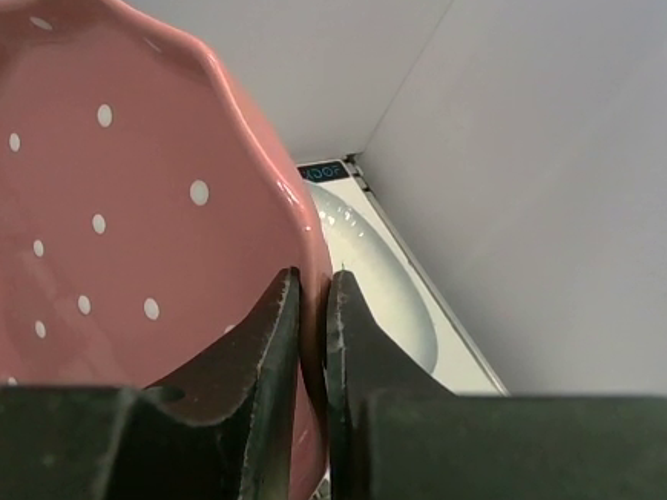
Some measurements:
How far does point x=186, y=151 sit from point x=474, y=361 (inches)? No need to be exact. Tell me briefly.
About 26 inches.
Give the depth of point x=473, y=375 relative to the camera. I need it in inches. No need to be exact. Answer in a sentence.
It's 30 inches away.
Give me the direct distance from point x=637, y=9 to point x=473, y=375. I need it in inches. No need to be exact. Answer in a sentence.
I'd say 18 inches.
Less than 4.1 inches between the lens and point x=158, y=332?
No.
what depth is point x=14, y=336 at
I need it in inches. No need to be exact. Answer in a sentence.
It's about 9 inches away.
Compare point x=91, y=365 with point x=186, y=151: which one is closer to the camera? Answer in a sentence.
Point x=186, y=151 sits closer.
